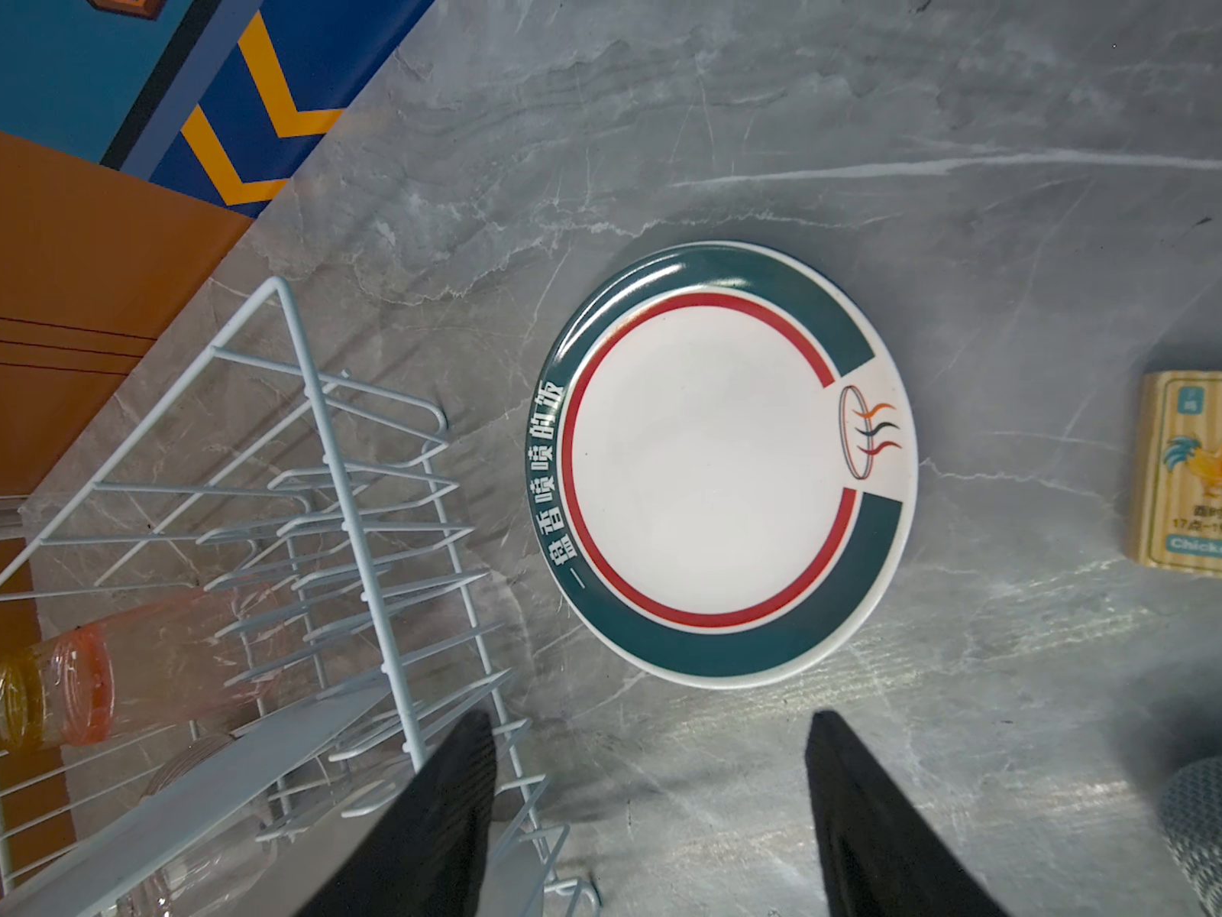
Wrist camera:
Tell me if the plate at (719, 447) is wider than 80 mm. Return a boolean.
true
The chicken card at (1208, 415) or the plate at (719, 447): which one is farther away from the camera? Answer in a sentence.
For the chicken card at (1208, 415) versus the plate at (719, 447), the deeper object is the plate.
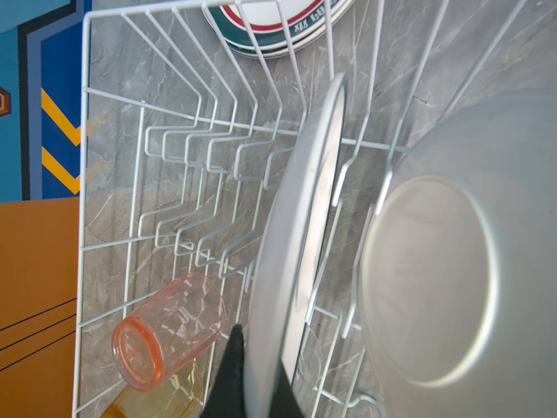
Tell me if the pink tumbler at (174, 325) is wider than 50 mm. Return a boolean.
true
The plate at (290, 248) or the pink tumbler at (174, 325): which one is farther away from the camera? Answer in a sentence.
For the plate at (290, 248) versus the pink tumbler at (174, 325), the deeper object is the pink tumbler.
